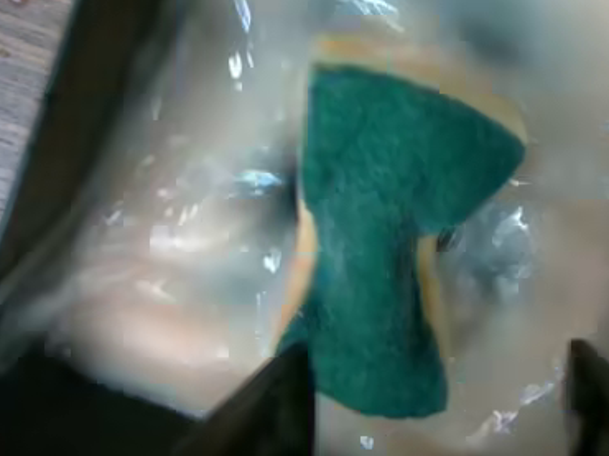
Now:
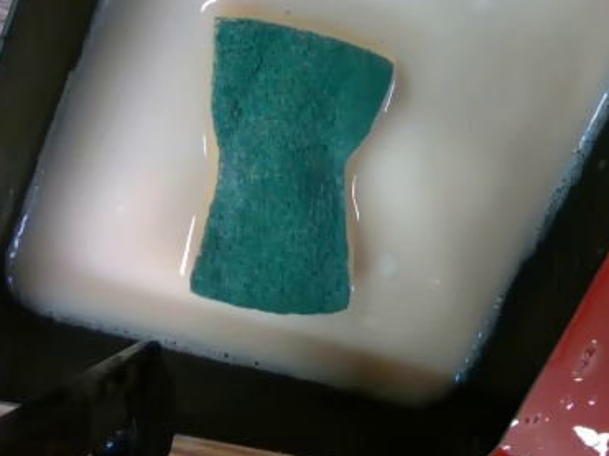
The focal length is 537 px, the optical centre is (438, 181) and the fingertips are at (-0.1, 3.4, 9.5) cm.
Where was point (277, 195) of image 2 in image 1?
[365, 282]
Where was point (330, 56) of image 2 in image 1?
[448, 125]
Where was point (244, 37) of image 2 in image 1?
[347, 94]
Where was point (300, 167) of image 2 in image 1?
[392, 252]
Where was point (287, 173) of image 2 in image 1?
[376, 258]
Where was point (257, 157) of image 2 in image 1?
[346, 233]
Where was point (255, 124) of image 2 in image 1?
[347, 194]
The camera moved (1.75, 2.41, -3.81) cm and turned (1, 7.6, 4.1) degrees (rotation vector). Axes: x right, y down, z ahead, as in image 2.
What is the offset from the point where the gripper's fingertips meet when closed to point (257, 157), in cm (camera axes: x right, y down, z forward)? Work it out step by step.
In image 1: (346, 233)
Lens distortion: small
Without the rotation = (346, 233) rotated by (-1, -7.6, -4.1) degrees = (275, 254)
Shift in y = 254 - 157 = 97 px
Pixels from centre = 254 - 181 = 73 px
Depth = (focal length * move down - pixels from centre * move ahead) / shift = (537 * 2.41 - 73 * (-3.81)) / 97 = (1294.17 - (-278.13)) / 97 = 1572.3 / 97 = 16.2 cm
Right of the camera = (x - centre x) * depth / focal length = (257 - 438) * 16.2 / 537 = -5.5 cm
Down from the camera = (y - centre y) * depth / focal length = (157 - 181) * 16.2 / 537 = -0.7 cm
From the fingertips = (right, down, depth) - fingertips = (-5.5, -0.7, 16.2) - (-0.1, 3.4, 9.5) = (-5.4, -4.1, 6.7) cm
Would the fingertips close on that exact spot? no
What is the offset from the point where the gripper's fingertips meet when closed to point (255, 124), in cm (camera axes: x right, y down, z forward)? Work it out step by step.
In image 1: (347, 194)
Lens distortion: small
Without the rotation = (347, 194) rotated by (-1, -7.6, -4.1) degrees = (273, 213)
Shift in y = 213 - 124 = 89 px
Pixels from centre = 213 - 181 = 32 px
Depth = (focal length * move down - pixels from centre * move ahead) / shift = (537 * 2.41 - 32 * (-3.81)) / 89 = (1294.17 - (-121.92)) / 89 = 1416.09 / 89 = 15.9 cm
Right of the camera = (x - centre x) * depth / focal length = (255 - 438) * 15.9 / 537 = -5.4 cm
Down from the camera = (y - centre y) * depth / focal length = (124 - 181) * 15.9 / 537 = -1.7 cm
From the fingertips = (right, down, depth) - fingertips = (-5.4, -1.7, 15.9) - (-0.1, 3.4, 9.5) = (-5.3, -5.1, 6.4) cm
Would the fingertips close on that exact spot? no
